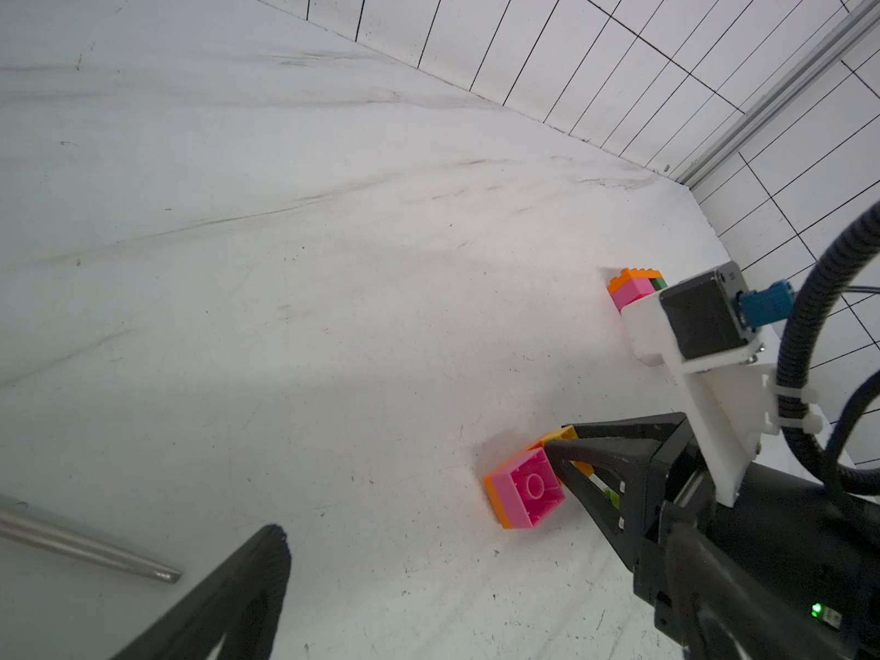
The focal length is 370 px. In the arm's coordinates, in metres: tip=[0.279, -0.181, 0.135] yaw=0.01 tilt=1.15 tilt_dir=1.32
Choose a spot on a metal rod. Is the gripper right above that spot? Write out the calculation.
Metal rod: pixel (42, 529)
Where the gripper would land: (353, 571)
Error right in the image ≈ -0.117 m
Error up in the image ≈ 0.009 m
Image right, in the arm's axes = (cos(yaw), sin(yaw)) = (cos(0.01), sin(0.01)) = (1.000, 0.010)
Image up, in the arm's axes = (-sin(yaw), cos(yaw)) = (-0.010, 1.000)
Move = error right × image right + error up × image up = -0.117 × (1.000, 0.010) + 0.009 × (-0.010, 1.000) = (-0.117, 0.008) m
Target = tip + move = (0.279, -0.181) + (-0.117, 0.008) = (0.162, -0.173) m
Length of the move = √((-0.117)² + 0.008²) = 0.117 m
Lined up (within 0.02 m)? 0.117 ≥ 0.02, so no
